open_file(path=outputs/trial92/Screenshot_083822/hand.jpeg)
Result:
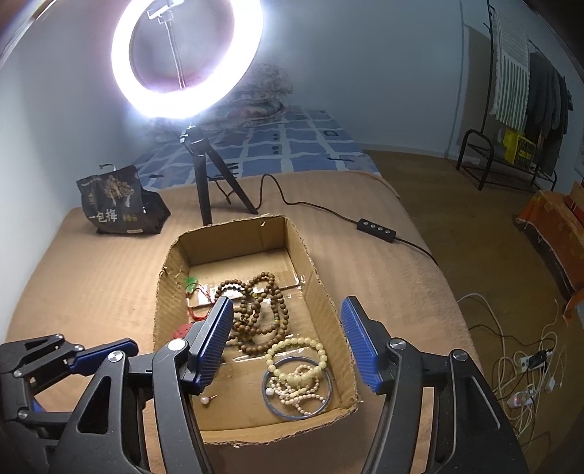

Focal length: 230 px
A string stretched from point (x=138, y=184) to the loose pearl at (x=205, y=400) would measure 36 cm.
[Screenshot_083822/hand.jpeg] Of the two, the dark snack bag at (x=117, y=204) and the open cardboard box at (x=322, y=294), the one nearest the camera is the open cardboard box.
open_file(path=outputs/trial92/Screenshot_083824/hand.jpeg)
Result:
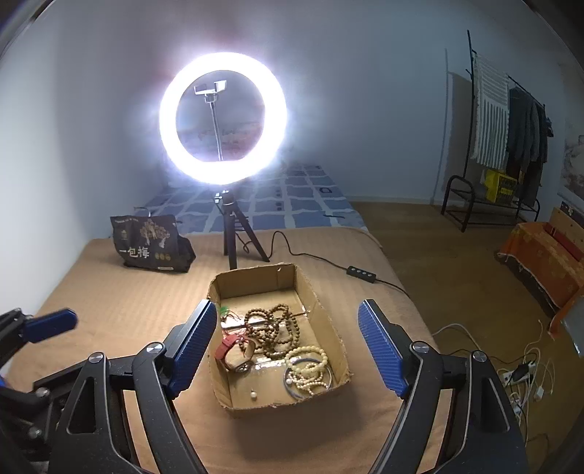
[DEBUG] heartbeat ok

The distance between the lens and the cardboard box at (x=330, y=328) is 31 cm.
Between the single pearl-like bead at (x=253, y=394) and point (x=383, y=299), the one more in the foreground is the single pearl-like bead at (x=253, y=394).
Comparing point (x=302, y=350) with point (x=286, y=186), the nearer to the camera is point (x=302, y=350).
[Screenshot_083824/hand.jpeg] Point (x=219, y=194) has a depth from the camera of 45 cm.
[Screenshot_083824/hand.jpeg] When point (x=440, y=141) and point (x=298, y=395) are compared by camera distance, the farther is point (x=440, y=141).
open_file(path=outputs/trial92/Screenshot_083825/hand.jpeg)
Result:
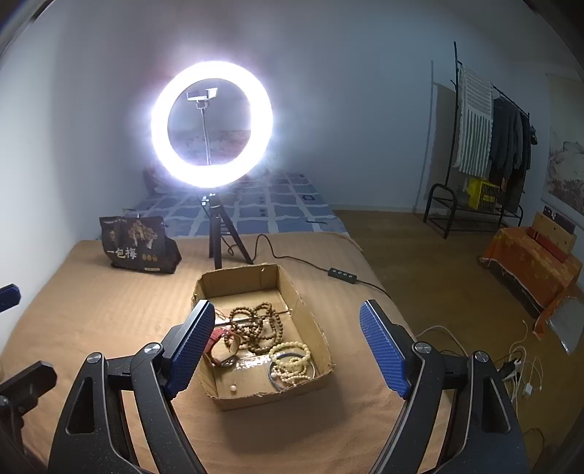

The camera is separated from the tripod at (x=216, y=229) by 47 cm.
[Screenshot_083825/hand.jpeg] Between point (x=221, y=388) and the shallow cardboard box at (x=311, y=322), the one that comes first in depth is point (x=221, y=388).
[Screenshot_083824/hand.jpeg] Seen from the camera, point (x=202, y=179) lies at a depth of 42 cm.
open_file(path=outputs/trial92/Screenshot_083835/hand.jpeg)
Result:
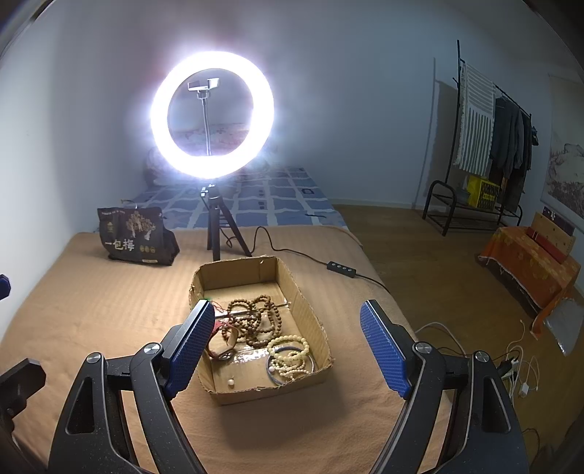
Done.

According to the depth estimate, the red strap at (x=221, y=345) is 32 cm from the camera.
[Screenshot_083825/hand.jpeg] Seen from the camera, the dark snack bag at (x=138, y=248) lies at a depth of 48 cm.
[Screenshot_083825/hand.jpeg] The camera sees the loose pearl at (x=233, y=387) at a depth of 26 cm.
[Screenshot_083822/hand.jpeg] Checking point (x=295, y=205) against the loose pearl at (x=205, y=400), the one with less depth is the loose pearl at (x=205, y=400).
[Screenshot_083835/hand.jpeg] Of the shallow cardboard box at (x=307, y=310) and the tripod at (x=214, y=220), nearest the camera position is the shallow cardboard box.
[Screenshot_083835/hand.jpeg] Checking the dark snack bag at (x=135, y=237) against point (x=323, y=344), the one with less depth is point (x=323, y=344).
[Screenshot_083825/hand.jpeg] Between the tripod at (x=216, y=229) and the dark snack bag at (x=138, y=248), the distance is 23 cm.
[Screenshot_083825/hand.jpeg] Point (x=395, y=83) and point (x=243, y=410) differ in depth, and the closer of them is point (x=243, y=410).
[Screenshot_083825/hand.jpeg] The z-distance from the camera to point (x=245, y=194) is 111 cm.
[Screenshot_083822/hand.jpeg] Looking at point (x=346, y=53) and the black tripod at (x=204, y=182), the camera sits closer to the black tripod at (x=204, y=182).
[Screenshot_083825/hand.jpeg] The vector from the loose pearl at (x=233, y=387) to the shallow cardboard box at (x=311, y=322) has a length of 15 cm.
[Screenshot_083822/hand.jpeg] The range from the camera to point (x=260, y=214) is 43 cm.
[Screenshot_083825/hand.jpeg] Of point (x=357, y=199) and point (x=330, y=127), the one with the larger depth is point (x=357, y=199).
